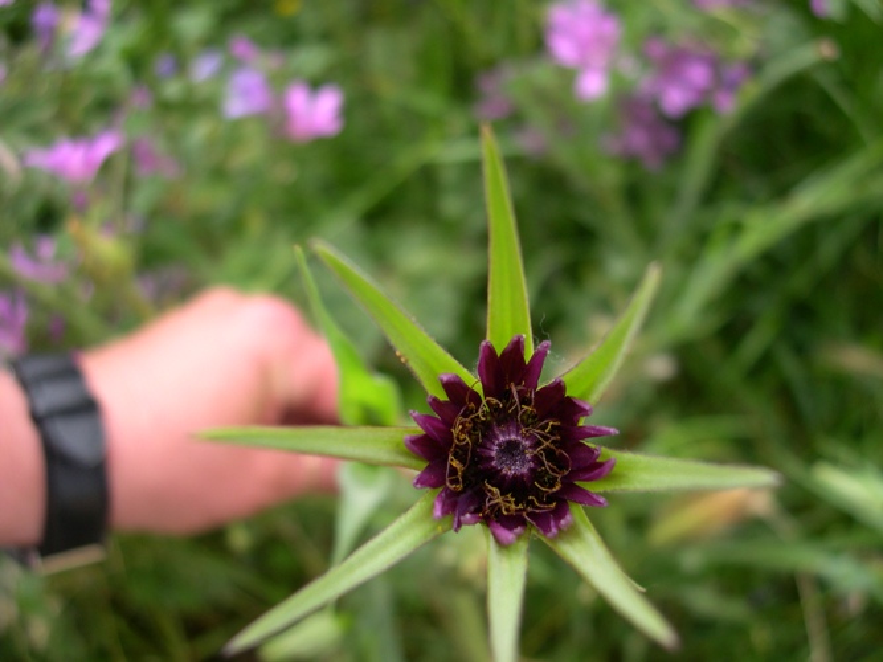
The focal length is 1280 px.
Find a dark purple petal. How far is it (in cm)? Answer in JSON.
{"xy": [490, 371], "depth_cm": 23.0}
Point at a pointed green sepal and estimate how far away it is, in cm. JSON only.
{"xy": [503, 256], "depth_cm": 22.3}
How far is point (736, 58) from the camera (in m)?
0.430
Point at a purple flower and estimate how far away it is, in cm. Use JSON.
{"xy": [509, 446], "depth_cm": 23.4}
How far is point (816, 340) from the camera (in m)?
0.467
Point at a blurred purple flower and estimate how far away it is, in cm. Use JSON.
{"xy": [76, 156], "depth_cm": 38.1}
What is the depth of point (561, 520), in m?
0.226
